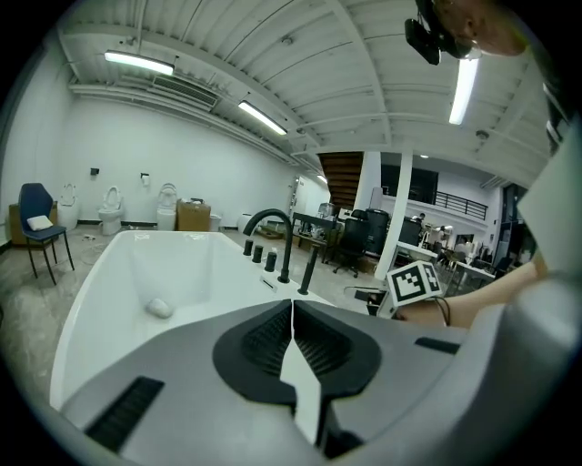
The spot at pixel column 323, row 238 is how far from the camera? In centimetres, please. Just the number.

350.2

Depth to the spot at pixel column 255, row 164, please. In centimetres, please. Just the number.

396.5

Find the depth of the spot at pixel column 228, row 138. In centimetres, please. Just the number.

311.9

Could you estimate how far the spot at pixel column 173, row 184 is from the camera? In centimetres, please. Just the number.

248.3

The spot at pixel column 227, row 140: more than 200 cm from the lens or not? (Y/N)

Y

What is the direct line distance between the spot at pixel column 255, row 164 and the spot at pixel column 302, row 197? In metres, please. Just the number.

2.505

